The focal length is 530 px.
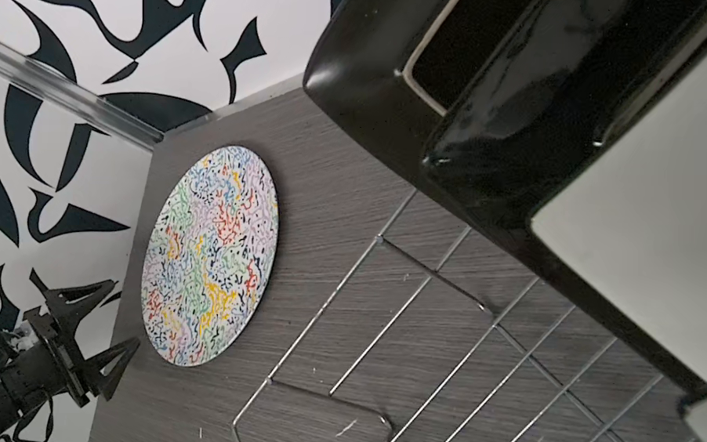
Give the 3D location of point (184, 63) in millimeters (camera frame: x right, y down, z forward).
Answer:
(-222, -194, 659)

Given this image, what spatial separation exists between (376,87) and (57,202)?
2.150ft

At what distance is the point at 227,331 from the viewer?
21.38 inches

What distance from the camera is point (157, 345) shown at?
608 millimetres

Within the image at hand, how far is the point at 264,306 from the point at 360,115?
0.326 metres

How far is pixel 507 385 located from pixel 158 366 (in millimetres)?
412

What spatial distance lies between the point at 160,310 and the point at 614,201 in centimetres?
57.9

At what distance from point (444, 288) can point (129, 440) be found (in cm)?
43.4

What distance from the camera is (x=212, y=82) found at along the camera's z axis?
0.692 meters

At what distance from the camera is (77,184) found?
74.2 centimetres

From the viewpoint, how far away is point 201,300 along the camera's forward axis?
1.941 ft

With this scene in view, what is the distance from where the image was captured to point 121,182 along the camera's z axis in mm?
803

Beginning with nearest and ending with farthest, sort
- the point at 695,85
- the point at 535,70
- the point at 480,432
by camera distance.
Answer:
the point at 695,85 → the point at 535,70 → the point at 480,432

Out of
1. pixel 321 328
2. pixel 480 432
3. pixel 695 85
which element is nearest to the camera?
pixel 695 85

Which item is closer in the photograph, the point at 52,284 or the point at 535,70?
the point at 535,70

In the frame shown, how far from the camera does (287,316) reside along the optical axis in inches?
20.24

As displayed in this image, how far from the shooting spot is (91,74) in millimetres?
699

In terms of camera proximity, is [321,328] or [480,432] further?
[321,328]

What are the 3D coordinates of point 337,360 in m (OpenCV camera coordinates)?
(-0.018, 0.113, 0.464)

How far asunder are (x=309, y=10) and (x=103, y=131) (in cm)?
42.3

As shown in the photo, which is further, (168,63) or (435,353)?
(168,63)

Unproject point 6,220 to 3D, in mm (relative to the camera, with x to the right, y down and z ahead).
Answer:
(-489, 0, 650)

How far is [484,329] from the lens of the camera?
1.322 ft
